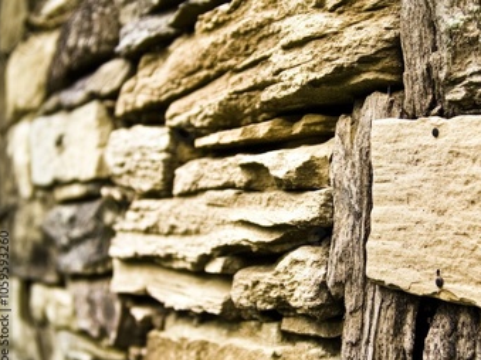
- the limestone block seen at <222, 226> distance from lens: 109 cm
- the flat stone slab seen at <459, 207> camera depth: 82 cm
